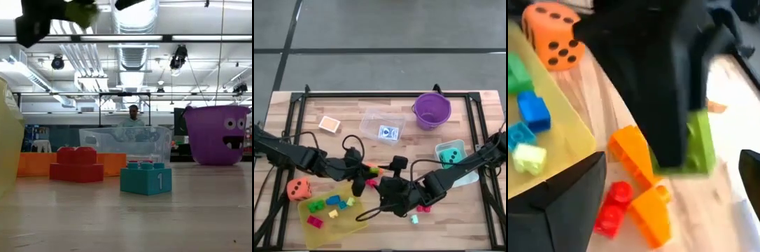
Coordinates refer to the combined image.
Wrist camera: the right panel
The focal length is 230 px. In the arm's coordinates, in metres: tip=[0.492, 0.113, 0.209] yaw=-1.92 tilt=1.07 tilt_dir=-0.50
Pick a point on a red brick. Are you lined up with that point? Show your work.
Red brick: pixel (612, 206)
Where the gripper would land if lowered straight down: (678, 163)
Gap right in the picture ≈ -0.013 m
Gap up in the picture ≈ 0.040 m, after correcting for the viewing angle (in raw pixels, the point is below the landing spot)
Picture right, in the arm's axes = (cos(yaw), sin(yaw)) = (cos(-1.92), sin(-1.92)) = (-0.342, -0.940)
Picture up, in the arm's axes = (-sin(yaw), cos(yaw)) = (0.940, -0.342)
Move = gap right * picture right + gap up * picture up = -0.013 * (-0.342, -0.940) + 0.040 * (0.940, -0.342) = (0.042, -0.001) m
Goal = tip + move = (0.492, 0.113) + (0.042, -0.001) = (0.534, 0.112) m
Distance to move = sqrt(0.042^2 + (-0.001)^2) = 0.042 m
Lined up (within 0.02 m)? 0.042 >= 0.02, so no
